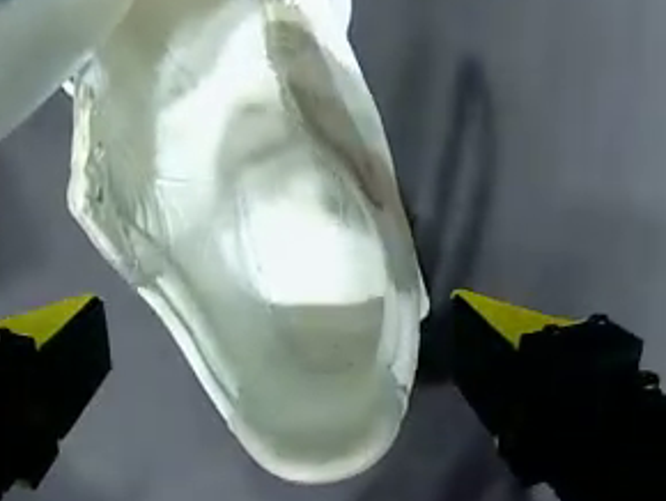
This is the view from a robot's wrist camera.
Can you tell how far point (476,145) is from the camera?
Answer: 8.8 inches or so.
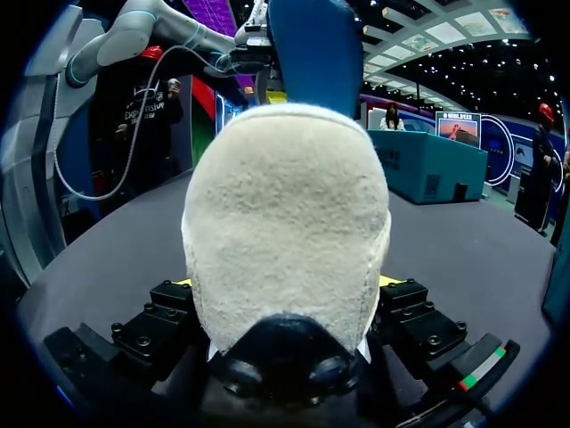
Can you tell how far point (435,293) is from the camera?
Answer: 4.4 inches or so.
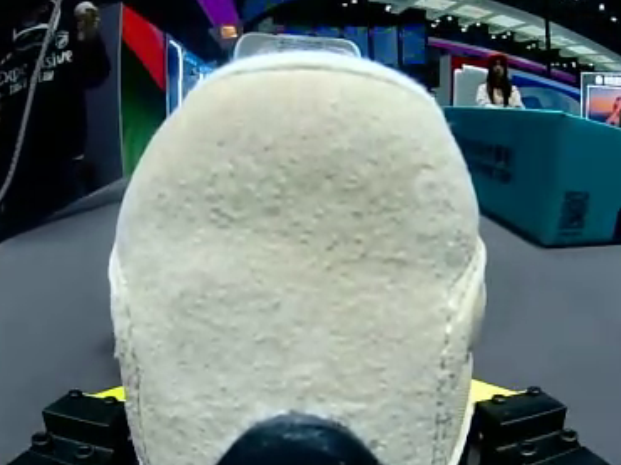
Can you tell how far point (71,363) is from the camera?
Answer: 5.8 inches or so.
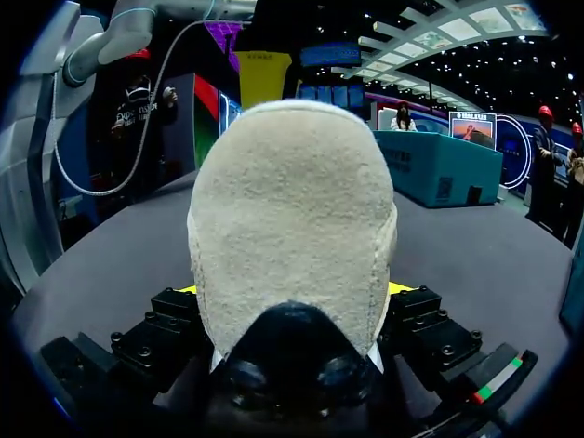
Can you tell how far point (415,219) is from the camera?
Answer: 10.5 inches or so.
